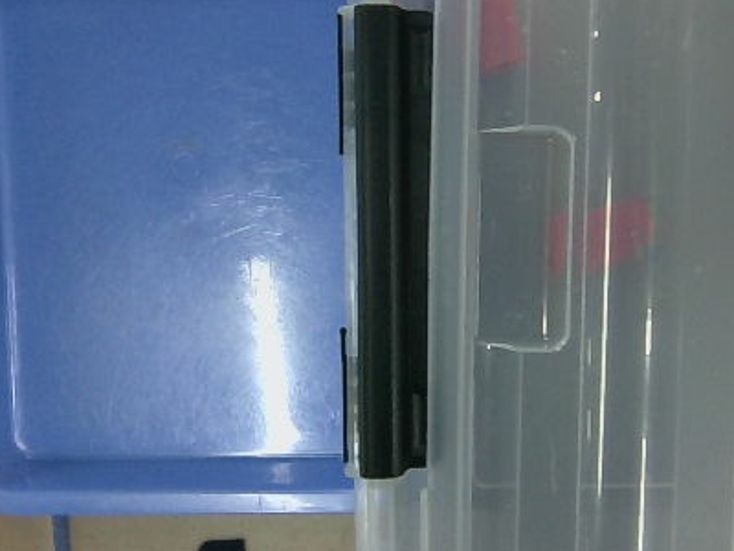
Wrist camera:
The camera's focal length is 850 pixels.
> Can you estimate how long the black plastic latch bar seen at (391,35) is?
approximately 0.176 metres
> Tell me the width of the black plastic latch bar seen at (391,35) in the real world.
approximately 0.026 metres
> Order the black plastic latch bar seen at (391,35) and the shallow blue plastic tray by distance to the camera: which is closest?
the black plastic latch bar
